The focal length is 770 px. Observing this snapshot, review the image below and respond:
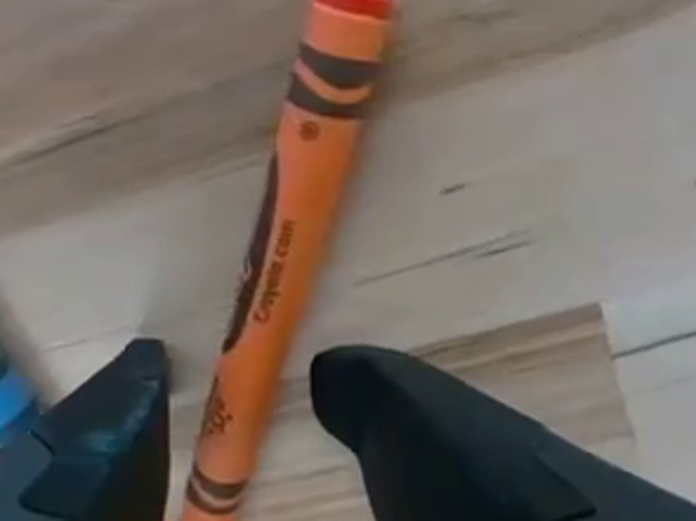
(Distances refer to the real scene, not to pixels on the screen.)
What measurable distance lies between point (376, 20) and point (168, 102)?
0.077ft

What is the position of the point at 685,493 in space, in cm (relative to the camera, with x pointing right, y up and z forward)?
(4.0, -2.8, 10.1)

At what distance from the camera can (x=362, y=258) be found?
0.288 feet

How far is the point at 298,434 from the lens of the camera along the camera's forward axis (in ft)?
0.329

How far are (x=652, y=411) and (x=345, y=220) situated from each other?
4.2cm

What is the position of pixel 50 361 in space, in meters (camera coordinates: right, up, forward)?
(-0.039, -0.014, 0.097)

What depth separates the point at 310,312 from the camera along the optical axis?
0.301 feet

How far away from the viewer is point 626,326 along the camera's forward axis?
0.297 feet

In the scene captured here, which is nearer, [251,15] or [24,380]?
[251,15]

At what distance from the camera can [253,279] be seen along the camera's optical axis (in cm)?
8.7

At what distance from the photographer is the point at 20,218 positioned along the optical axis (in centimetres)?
8.7

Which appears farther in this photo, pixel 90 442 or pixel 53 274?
pixel 53 274

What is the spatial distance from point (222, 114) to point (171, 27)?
0.011 meters

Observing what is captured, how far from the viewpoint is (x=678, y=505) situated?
0.067 meters

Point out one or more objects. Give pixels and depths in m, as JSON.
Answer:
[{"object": "orange crayon", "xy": [277, 260], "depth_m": 0.084}]

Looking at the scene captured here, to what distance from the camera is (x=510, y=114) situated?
8.0cm

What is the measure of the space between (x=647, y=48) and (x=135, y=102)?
0.051 metres
